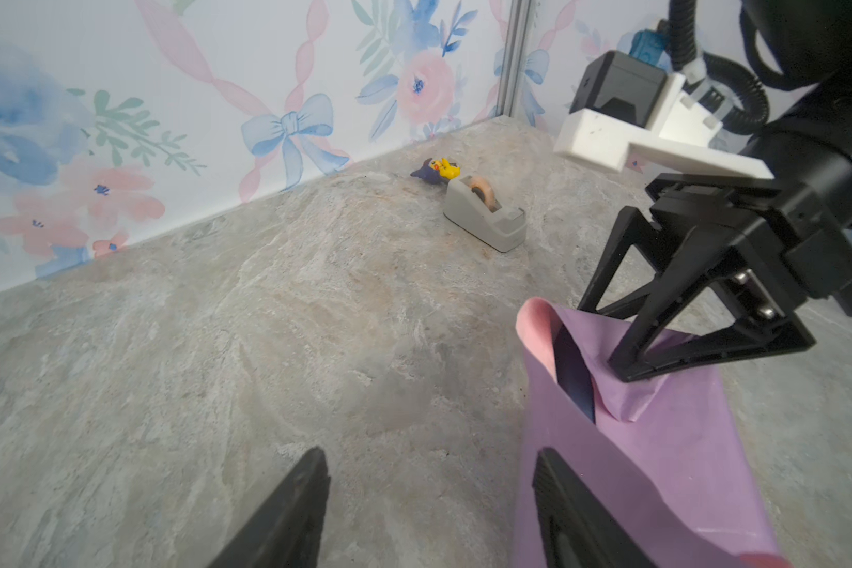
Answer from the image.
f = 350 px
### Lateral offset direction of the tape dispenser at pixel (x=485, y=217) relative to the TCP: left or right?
right

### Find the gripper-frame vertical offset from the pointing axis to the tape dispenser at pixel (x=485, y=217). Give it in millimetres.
down by 64 millimetres

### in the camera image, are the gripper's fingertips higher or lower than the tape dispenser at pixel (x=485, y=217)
lower

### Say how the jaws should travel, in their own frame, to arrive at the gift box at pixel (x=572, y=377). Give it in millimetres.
right by 74 millimetres; down by 42 millimetres; forward by 75 millimetres

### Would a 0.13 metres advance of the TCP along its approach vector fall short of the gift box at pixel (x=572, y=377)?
no

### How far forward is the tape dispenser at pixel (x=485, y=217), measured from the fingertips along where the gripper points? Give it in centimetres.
37.2 centimetres

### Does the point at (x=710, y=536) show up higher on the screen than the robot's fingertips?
no

